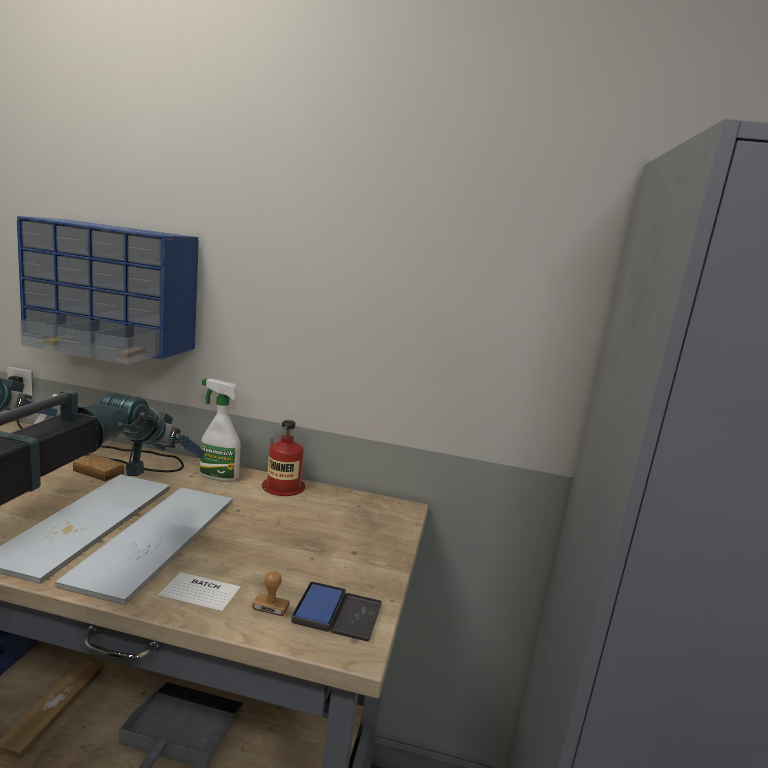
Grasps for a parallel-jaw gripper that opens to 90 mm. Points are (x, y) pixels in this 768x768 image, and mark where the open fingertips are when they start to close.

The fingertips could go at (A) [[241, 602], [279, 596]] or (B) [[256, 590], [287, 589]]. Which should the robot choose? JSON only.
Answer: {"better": "B", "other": "misses"}

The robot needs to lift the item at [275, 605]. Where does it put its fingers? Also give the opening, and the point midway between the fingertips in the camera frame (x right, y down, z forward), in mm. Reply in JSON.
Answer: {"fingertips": [[253, 591], [289, 584]], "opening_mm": 67, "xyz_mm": [-202, 368, 1008]}

